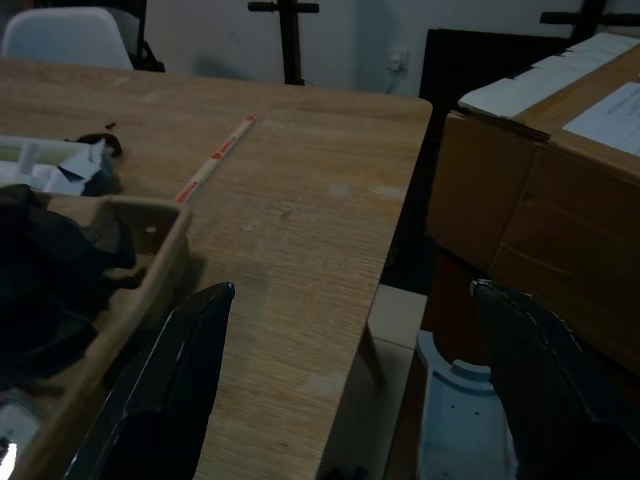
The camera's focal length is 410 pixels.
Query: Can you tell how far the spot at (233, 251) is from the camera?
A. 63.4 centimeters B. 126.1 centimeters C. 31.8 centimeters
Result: C
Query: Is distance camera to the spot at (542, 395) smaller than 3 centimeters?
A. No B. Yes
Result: A
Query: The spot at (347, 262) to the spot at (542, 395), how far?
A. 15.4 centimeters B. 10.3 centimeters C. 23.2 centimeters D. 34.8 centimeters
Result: C
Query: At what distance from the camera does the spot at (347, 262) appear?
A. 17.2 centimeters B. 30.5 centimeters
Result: B
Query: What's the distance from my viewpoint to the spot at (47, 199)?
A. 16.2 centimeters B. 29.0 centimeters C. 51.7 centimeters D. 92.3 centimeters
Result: B
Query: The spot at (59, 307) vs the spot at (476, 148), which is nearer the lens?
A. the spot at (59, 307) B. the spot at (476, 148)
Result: A
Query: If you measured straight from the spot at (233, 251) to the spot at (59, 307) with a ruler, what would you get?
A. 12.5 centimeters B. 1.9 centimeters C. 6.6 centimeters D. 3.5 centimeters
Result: A
